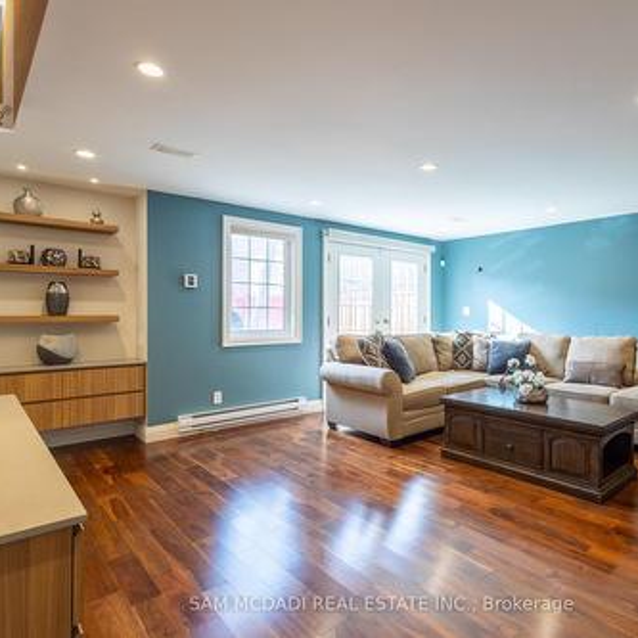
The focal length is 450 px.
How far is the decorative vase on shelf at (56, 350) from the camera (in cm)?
379.7
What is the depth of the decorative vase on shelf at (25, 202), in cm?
373.6
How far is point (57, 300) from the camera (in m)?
3.864
